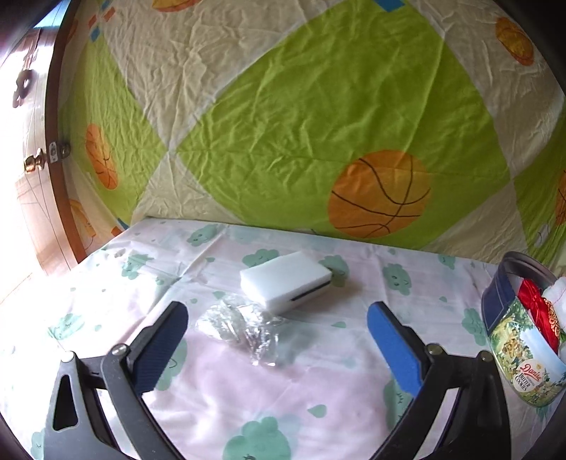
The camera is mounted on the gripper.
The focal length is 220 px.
**Give me a length estimate for the small white box @ (282, 283). (in cm) Answer in JSON.**
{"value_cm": 9.0}

**What depth does the camera see the small white box @ (282, 283) at (cm)? Answer in JSON.**
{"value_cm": 21.1}

